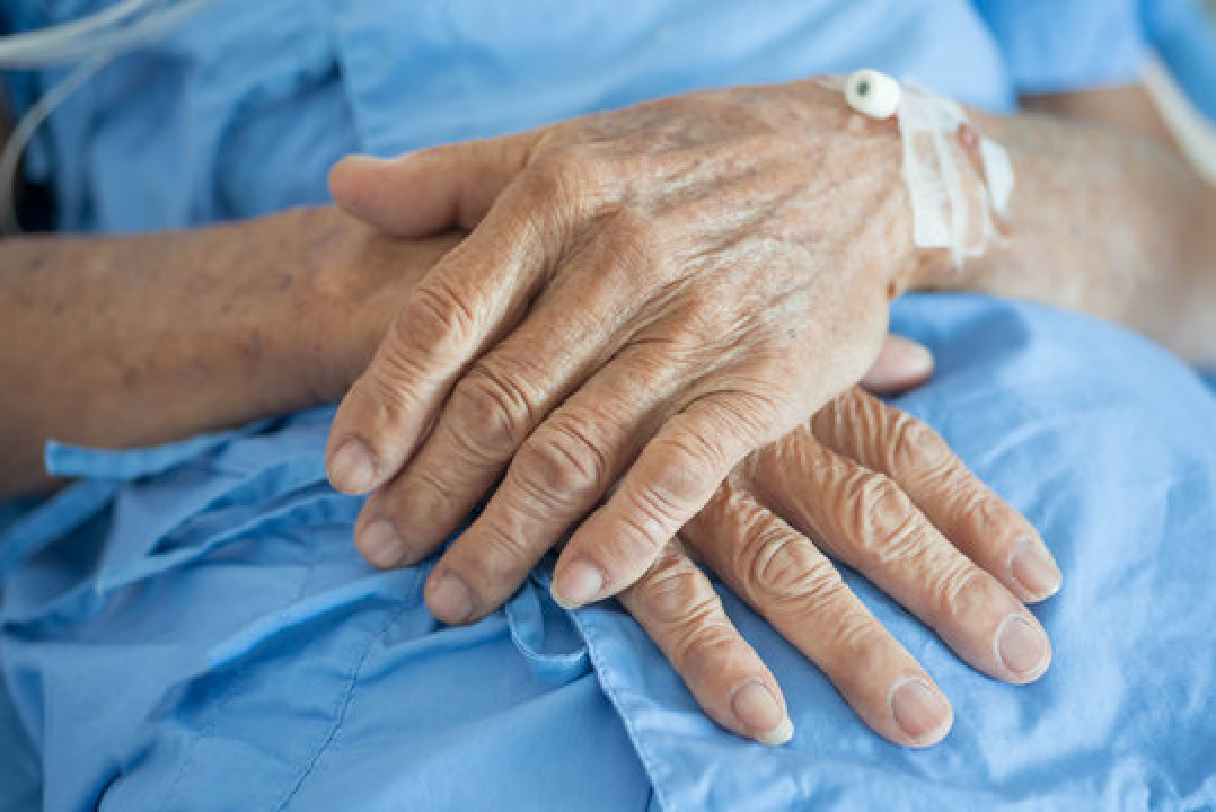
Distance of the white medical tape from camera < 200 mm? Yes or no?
No
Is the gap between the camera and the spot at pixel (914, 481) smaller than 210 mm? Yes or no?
No
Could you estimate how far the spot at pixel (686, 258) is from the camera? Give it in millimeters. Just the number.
300
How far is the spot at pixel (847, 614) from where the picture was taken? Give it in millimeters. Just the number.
273
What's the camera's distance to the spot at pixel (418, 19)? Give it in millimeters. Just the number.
361
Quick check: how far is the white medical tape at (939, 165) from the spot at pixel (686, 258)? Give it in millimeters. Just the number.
84
